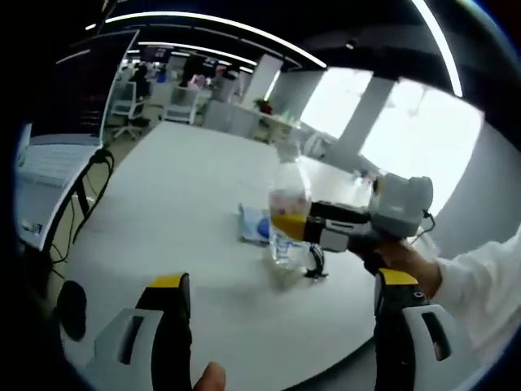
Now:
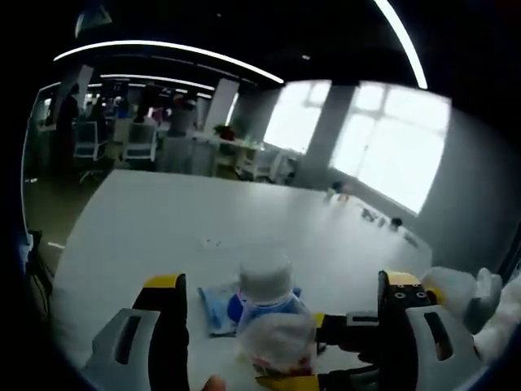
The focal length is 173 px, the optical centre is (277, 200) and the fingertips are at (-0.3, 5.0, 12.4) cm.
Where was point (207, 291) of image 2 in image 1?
[245, 208]
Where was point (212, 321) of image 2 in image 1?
[244, 228]
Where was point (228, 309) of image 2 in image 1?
[258, 226]
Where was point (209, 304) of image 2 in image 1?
[245, 218]
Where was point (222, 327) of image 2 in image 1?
[252, 235]
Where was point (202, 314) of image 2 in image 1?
[237, 225]
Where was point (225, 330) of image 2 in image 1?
[253, 237]
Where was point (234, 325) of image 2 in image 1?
[261, 237]
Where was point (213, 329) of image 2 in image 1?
[244, 234]
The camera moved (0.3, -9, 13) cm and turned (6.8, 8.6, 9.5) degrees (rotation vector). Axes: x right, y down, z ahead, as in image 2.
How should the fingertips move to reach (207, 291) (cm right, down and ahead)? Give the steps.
Match in image 1: (245, 208)
Lens distortion: too large to triangulate
Estimated depth ≈ 29.4 cm
Right of the camera ≈ -14.3 cm
Down from the camera ≈ 18.2 cm
From the fingertips = (right, down, depth) - fingertips = (-14.3, 18.2, 29.4) - (-0.3, 5.0, 12.4) = (-14.0, 13.2, 17.0) cm
If I closed now, would that point be between the fingertips? no
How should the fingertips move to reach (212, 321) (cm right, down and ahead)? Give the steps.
Match in image 1: (244, 228)
Lens distortion: too large to triangulate
Estimated depth ≈ 24.3 cm
Right of the camera ≈ -12.0 cm
Down from the camera ≈ 22.0 cm
From the fingertips = (right, down, depth) - fingertips = (-12.0, 22.0, 24.3) - (-0.3, 5.0, 12.4) = (-11.7, 17.0, 11.9) cm
If I closed now, would that point be between the fingertips? no
